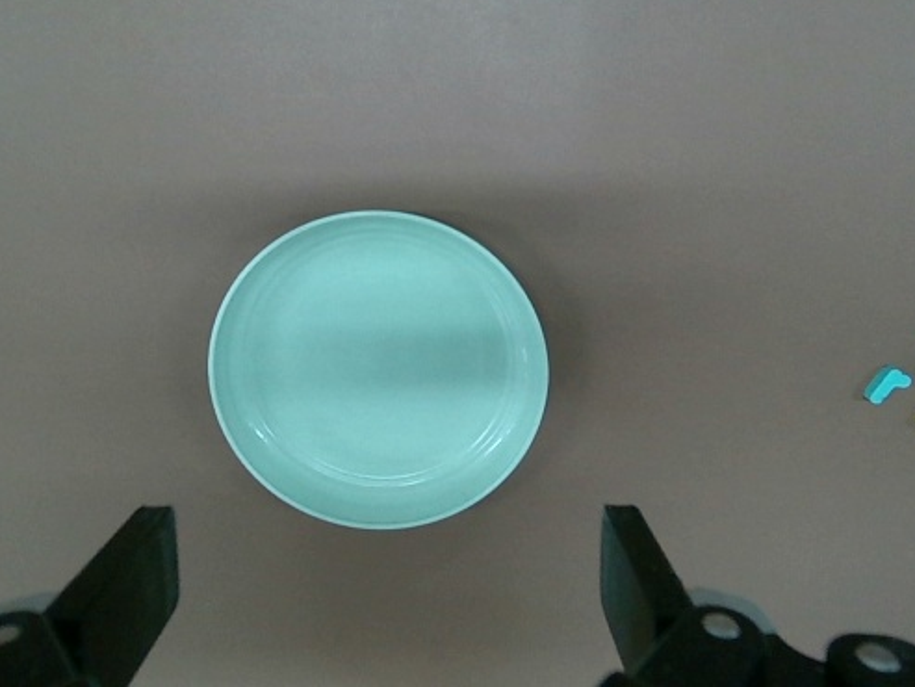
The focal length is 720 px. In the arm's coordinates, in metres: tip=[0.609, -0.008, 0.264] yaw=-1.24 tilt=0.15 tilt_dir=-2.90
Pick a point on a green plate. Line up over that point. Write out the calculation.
Green plate: pixel (375, 366)
Where the gripper would land: (424, 248)
Gap right in the picture ≈ -0.032 m
Gap up in the picture ≈ -0.074 m
Picture right, in the arm's axes = (cos(yaw), sin(yaw)) = (cos(-1.24), sin(-1.24)) = (0.325, -0.946)
Picture up, in the arm's axes = (-sin(yaw), cos(yaw)) = (0.946, 0.325)
Move = gap right · picture right + gap up · picture up = -0.032 · (0.325, -0.946) + (-0.074) · (0.946, 0.325) = (-0.080, 0.006) m
Target = tip + move = (0.609, -0.008) + (-0.080, 0.006) = (0.529, -0.002) m
Distance to move = √((-0.080)² + 0.006²) = 0.080 m
Lined up already (within 0.02 m)? 0.080 ≥ 0.02, so no
